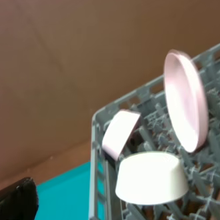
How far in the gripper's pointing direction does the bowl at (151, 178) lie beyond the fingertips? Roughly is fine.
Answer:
0.18 meters
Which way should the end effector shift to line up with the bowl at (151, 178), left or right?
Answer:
right
